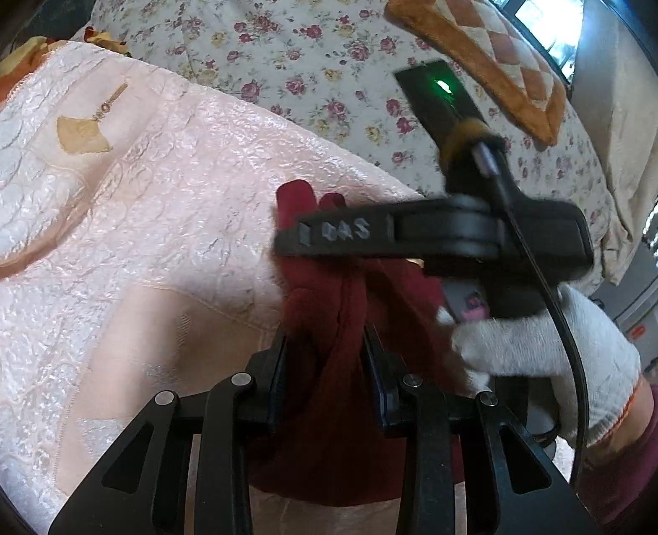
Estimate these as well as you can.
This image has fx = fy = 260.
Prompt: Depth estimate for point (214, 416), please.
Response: 58 millimeters

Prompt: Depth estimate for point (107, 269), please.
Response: 123 millimeters

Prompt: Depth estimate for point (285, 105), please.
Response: 268 millimeters

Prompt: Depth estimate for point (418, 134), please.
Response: 305 millimeters

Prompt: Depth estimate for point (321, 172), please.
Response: 271 millimeters

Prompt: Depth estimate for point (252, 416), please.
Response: 64 millimeters

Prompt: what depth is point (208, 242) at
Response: 175 millimeters

